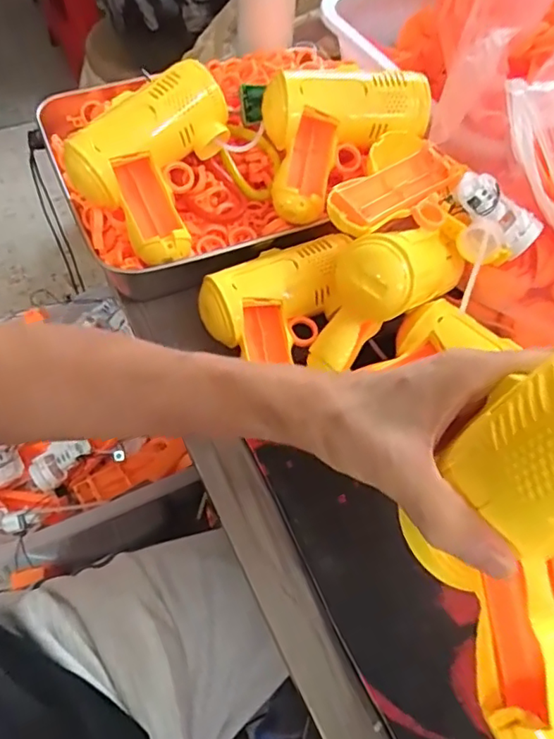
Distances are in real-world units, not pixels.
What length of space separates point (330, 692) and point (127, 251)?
0.332m

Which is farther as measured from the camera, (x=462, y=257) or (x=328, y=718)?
(x=462, y=257)

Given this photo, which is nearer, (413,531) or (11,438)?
(413,531)

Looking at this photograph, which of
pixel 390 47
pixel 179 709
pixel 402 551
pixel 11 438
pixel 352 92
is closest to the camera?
pixel 11 438

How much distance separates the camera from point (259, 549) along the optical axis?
35.6 cm

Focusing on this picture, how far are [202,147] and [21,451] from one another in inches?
16.23

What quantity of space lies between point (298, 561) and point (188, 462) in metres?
0.289

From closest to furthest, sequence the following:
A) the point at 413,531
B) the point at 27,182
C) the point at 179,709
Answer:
the point at 413,531 < the point at 179,709 < the point at 27,182

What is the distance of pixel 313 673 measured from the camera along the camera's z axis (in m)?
0.334

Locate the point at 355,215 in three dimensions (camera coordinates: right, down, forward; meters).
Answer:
(0.054, -0.106, 0.386)

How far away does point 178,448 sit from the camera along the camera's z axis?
657 mm

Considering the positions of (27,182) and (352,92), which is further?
(27,182)

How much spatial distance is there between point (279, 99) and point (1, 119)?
60.07 inches

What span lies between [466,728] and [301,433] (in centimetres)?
20.7

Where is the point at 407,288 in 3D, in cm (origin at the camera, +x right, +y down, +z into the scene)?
(8.7, -5.5, 37.5)

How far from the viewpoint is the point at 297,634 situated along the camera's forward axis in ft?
1.124

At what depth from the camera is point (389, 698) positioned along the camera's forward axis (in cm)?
32.4

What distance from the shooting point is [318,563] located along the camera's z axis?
0.366 m

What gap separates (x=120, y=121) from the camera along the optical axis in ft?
1.358

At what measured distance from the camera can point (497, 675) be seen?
0.733ft

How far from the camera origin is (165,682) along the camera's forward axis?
1.305 feet

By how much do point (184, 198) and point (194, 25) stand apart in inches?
26.17

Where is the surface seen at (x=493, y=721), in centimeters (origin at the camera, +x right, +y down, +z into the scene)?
(8.1, 13.2, 21.0)
